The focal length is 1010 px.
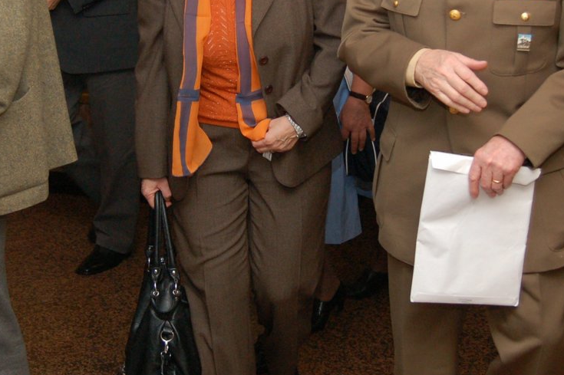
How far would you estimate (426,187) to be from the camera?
2376mm

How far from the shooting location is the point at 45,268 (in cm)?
455

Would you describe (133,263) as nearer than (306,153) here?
No

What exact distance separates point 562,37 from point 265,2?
87cm

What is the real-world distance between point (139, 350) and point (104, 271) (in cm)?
174

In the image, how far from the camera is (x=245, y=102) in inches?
114

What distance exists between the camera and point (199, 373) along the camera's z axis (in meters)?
2.86

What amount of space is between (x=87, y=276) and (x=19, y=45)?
2230 millimetres

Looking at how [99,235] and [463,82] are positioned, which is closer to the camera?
[463,82]

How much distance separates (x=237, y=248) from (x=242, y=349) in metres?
0.29

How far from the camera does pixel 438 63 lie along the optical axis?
7.48 feet

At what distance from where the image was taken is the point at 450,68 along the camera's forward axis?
7.41 feet

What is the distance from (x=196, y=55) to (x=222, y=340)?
0.83m

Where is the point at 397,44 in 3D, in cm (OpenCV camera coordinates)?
(28, -34, 241)

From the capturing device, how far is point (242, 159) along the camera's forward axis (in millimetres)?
2917

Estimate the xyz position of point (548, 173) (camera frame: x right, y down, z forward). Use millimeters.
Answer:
(647, -34, 2449)

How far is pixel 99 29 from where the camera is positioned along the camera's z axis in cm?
443

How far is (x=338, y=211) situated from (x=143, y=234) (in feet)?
5.06

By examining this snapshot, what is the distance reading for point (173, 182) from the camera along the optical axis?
2.95 m

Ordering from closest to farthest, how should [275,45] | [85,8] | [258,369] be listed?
[275,45]
[258,369]
[85,8]

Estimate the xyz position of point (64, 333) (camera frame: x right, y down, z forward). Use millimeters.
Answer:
(-839, 558, 3913)

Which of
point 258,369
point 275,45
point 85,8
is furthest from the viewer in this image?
point 85,8
